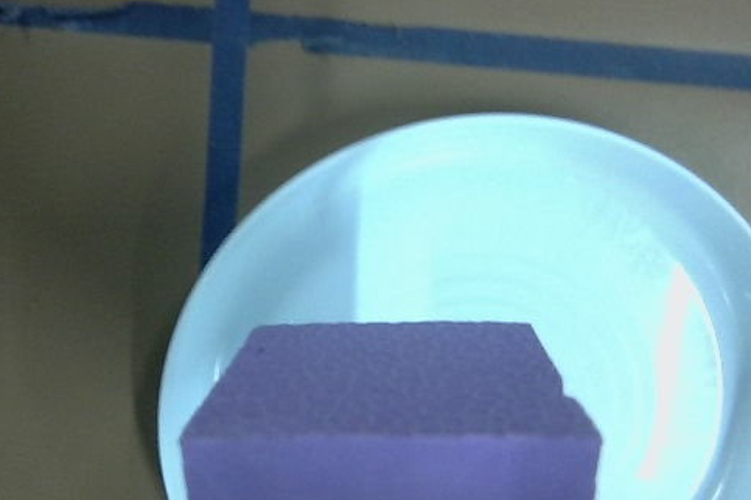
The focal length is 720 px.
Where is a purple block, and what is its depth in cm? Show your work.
Location: (392, 477)
Opposite edges: (184, 472), (596, 472)
Size in the image = 596 − 184 = 412 px
Real size ≈ 6.5 cm
Distance from the camera = focal length × real size / size in the image = 720 × 6.5 / 412 = 11.4 cm
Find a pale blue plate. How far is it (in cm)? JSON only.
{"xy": [638, 297], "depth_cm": 21.6}
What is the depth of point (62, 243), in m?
0.219
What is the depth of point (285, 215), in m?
0.209
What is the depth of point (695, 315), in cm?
21.7
